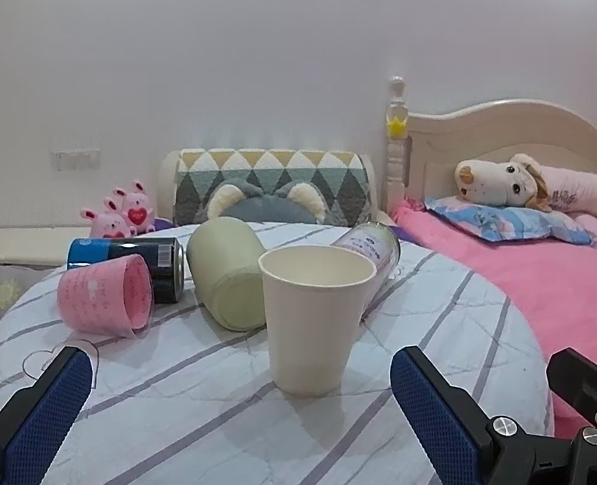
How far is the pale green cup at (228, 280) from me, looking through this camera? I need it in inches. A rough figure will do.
~11 in
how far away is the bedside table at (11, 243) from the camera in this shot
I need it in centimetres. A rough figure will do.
~114 cm
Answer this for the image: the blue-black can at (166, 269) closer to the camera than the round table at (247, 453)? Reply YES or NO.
NO
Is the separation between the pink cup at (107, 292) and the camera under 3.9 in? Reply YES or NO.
NO
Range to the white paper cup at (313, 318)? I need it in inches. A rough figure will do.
~8 in
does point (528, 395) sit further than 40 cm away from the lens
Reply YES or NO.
NO
